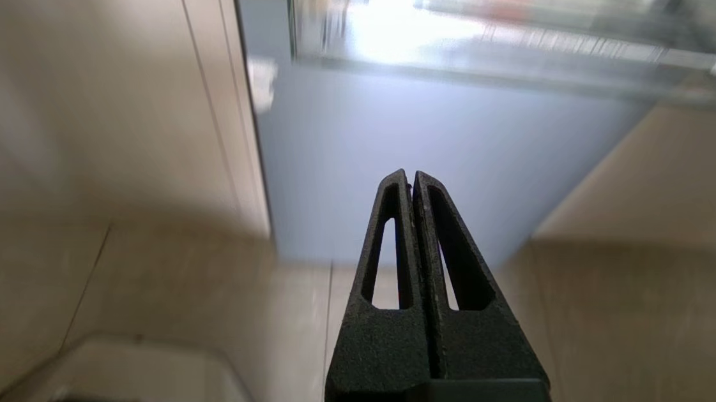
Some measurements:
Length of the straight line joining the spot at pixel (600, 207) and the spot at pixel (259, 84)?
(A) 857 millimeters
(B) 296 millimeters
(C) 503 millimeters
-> (A) 857 millimeters
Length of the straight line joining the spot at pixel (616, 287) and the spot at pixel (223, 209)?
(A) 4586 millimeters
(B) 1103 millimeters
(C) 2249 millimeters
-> (B) 1103 millimeters
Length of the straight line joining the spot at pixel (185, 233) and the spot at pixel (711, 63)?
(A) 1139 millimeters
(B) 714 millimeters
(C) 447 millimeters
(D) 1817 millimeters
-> (A) 1139 millimeters
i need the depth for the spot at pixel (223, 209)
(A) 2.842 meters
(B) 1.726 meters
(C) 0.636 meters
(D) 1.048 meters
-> (D) 1.048 meters
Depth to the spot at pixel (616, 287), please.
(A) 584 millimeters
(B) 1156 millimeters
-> (B) 1156 millimeters
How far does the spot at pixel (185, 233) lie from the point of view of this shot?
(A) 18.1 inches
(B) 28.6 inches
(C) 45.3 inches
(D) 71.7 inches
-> (C) 45.3 inches
